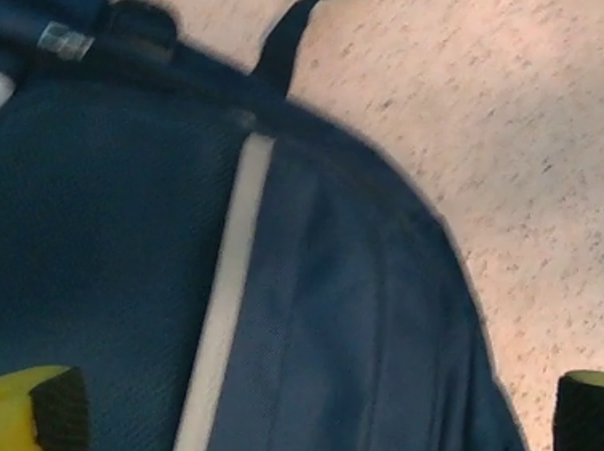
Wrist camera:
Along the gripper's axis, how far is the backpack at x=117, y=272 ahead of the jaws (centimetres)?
10
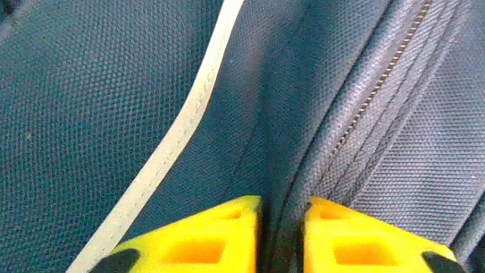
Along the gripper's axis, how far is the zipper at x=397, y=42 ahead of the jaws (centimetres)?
1
